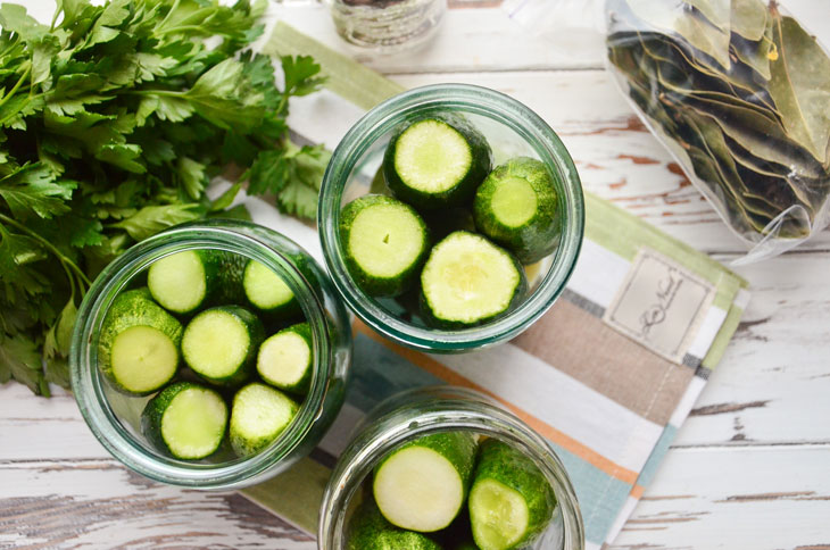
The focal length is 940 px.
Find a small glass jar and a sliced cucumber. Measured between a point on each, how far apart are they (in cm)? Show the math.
Small glass jar: at (126, 410), depth: about 36.0 cm
Sliced cucumber: at (469, 282), depth: about 32.9 cm
Offset across the image: about 13.9 cm
Depth offset = 36.0 - 32.9 = 3.1 cm
Straight-line distance = sqrt(offset across the image^2 + depth offset^2) = sqrt(13.9^2 + 3.1^2) = 14.2 cm
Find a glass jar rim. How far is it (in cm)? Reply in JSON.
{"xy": [476, 107], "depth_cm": 35.0}
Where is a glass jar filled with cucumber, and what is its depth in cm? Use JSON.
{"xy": [212, 355], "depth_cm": 34.2}
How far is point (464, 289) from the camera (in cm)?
32.9
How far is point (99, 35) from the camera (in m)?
0.359
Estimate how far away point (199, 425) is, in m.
0.346
